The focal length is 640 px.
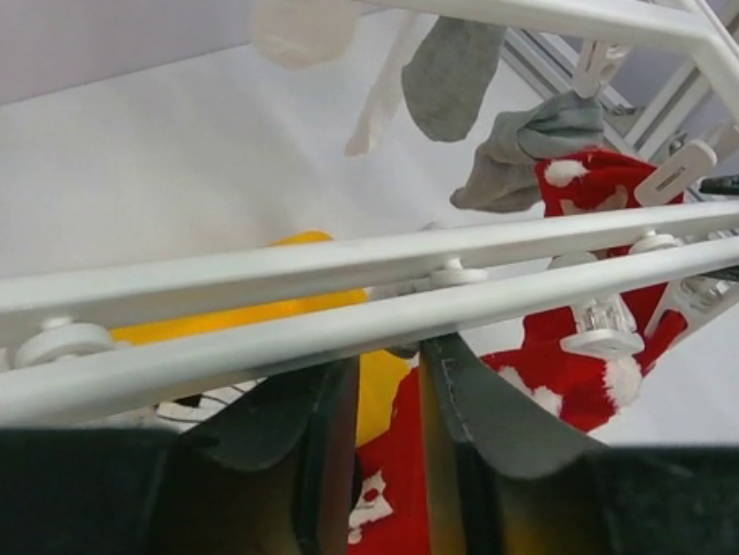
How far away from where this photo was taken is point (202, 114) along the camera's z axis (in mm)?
649

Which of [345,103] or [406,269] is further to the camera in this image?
[345,103]

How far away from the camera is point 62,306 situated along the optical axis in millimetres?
90

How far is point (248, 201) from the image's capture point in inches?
23.86

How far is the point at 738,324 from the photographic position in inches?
25.84

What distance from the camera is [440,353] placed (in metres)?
0.112

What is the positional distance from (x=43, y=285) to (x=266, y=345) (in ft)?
0.110

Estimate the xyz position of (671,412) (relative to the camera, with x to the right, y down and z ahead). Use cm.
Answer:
(27.9, 12.4, 58.6)

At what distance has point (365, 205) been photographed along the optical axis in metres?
0.632

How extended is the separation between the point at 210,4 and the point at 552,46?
0.416 metres

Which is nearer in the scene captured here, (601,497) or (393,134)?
(601,497)

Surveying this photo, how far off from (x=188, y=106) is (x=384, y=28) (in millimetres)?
283

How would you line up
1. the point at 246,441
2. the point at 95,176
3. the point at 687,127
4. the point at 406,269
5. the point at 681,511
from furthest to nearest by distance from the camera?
the point at 687,127 > the point at 95,176 > the point at 406,269 > the point at 246,441 > the point at 681,511

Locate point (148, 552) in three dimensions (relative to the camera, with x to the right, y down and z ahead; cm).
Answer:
(-1.1, 1.4, 3.2)

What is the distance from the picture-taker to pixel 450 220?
647 millimetres

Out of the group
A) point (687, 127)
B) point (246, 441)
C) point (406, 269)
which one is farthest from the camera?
point (687, 127)

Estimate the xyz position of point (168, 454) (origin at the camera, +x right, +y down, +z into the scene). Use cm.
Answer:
(-1.1, 1.0, 3.5)

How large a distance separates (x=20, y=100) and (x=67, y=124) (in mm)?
54

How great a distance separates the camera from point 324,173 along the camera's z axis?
0.643m

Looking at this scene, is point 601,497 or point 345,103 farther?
point 345,103

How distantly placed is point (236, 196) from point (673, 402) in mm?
454

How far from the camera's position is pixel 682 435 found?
575 mm

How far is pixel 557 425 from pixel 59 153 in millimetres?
612
